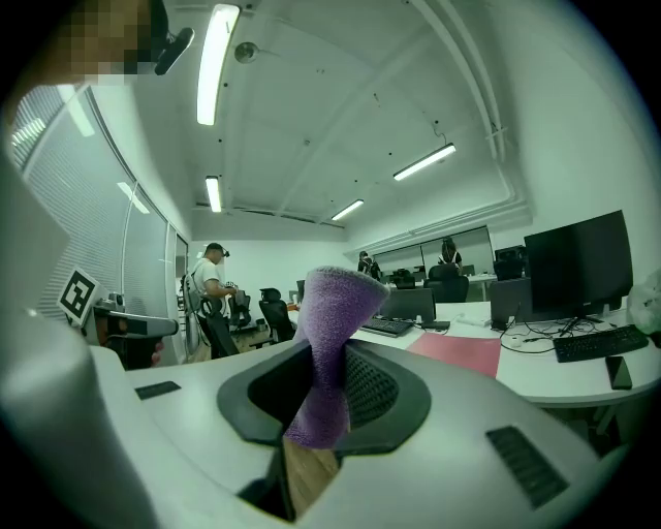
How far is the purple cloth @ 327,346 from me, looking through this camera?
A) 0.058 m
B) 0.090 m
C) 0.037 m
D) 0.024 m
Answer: B)
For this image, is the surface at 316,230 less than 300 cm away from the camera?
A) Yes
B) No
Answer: B)
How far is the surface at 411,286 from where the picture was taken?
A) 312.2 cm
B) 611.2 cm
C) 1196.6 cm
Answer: A)
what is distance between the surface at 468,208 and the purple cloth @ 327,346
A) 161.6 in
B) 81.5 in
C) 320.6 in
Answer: A)
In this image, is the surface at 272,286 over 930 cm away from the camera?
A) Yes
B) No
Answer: B)
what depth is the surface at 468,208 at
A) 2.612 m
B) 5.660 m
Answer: A)
